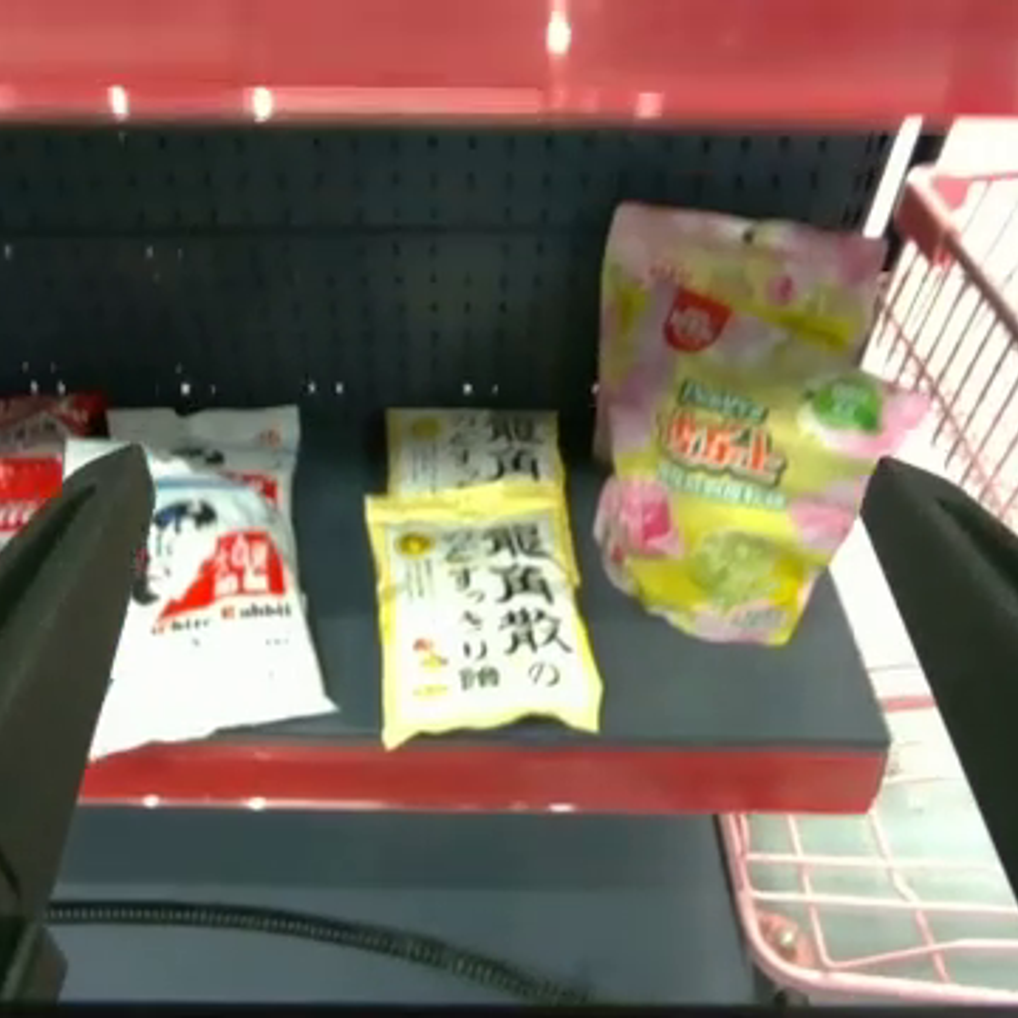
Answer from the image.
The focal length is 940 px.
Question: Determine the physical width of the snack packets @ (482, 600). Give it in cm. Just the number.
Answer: 10.1

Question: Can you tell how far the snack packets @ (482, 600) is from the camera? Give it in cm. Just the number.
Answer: 49.1

